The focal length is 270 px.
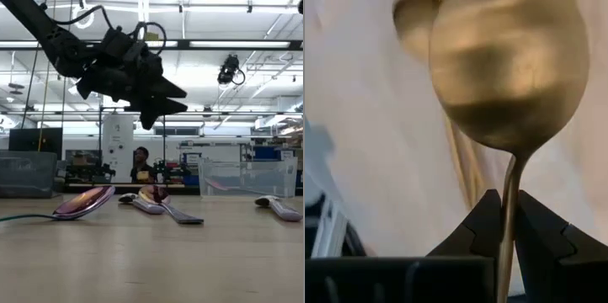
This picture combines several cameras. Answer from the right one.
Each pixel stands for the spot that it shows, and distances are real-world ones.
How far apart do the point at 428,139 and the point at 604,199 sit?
0.152 meters

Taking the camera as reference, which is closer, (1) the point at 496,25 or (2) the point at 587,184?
(1) the point at 496,25

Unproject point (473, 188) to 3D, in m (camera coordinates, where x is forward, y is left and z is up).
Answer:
(0.243, -0.016, -0.033)

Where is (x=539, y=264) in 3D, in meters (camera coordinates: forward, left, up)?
(0.074, -0.023, -0.032)

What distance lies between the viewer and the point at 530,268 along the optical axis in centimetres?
8.3

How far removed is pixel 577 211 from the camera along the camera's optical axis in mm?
218

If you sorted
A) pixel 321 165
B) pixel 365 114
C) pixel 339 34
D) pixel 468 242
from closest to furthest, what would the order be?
pixel 468 242, pixel 339 34, pixel 365 114, pixel 321 165

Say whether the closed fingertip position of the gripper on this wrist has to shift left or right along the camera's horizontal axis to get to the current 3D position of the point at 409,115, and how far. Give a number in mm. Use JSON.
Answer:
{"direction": "left", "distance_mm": 60}

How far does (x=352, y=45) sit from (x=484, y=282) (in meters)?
0.228

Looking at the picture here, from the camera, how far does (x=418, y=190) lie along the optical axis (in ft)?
0.877

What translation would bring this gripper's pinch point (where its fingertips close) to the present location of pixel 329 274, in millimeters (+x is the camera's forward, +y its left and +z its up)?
(-71, 38, 4)

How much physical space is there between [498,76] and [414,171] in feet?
0.643

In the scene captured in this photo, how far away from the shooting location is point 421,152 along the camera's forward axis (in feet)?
0.806

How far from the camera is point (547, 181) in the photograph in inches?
8.47

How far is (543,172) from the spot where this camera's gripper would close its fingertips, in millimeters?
117

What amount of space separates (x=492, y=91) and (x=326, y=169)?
0.875 ft

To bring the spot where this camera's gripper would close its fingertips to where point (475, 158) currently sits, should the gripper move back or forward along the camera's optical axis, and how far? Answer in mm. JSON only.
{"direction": "forward", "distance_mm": 122}

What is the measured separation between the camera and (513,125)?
0.076 metres

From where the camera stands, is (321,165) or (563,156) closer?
(563,156)

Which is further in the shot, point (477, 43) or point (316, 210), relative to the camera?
point (316, 210)

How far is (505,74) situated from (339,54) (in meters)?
0.199

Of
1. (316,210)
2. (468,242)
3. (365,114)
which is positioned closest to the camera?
(468,242)

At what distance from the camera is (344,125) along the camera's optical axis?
261 millimetres

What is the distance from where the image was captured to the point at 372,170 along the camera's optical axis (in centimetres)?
27.5

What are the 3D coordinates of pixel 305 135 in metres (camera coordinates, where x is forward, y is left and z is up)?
(0.284, 0.148, 0.015)

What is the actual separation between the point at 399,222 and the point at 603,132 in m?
0.217

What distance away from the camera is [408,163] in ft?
0.841
